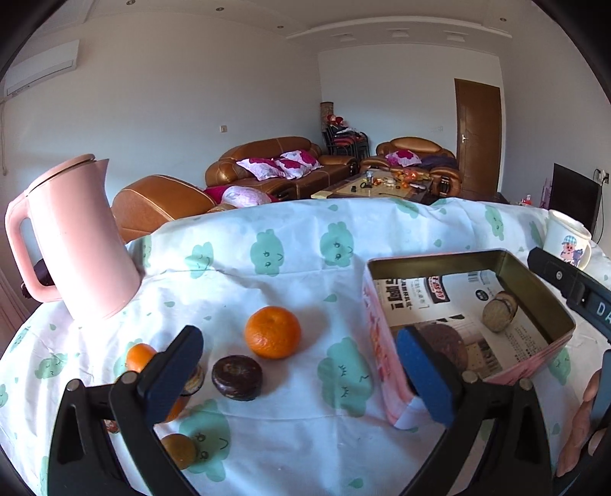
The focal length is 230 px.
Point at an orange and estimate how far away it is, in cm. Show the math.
Position in the image: (272, 331)
Edge pixels: (245, 329), (300, 336)
Size in the image = sqrt((300 - 245)**2 + (336 - 329)**2) = 55 px
True size ~ 4.6 cm
Depth = focal length * true size / size in the image = 230 * 4.6 / 55 = 19.2 cm
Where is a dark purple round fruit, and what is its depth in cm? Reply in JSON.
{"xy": [236, 374], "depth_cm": 15.2}
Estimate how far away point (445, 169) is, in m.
2.631
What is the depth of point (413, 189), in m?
1.712
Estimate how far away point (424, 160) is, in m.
2.927
